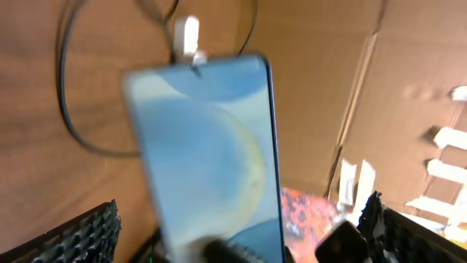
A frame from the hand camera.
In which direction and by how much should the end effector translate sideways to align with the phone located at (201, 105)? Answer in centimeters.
Left 1.8 cm
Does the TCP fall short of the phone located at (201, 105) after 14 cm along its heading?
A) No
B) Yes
A)
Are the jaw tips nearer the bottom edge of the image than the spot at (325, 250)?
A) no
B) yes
A)
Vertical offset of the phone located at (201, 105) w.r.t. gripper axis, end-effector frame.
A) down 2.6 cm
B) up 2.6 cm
B)
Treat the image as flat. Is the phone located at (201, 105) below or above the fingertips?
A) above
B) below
A)
